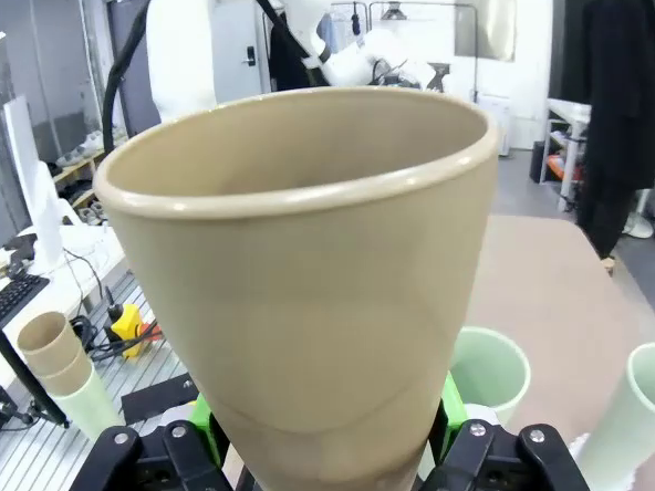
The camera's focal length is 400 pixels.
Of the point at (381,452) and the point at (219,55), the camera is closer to the point at (381,452).
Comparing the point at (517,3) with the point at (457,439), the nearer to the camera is the point at (457,439).
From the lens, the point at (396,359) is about 72 millimeters away.
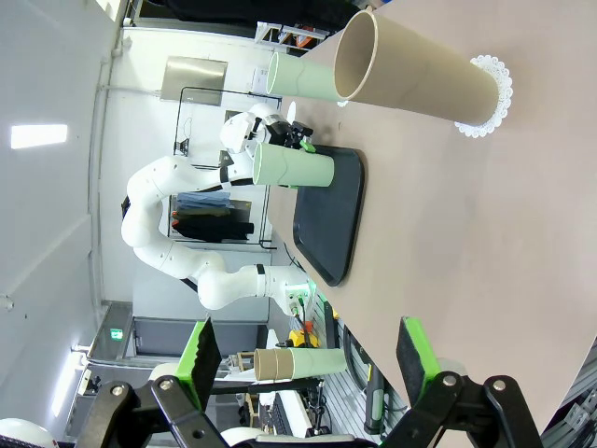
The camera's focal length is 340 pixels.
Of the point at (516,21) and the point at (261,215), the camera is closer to the point at (516,21).
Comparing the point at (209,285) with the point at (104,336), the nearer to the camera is the point at (209,285).
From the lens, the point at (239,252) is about 4736 millimeters away.
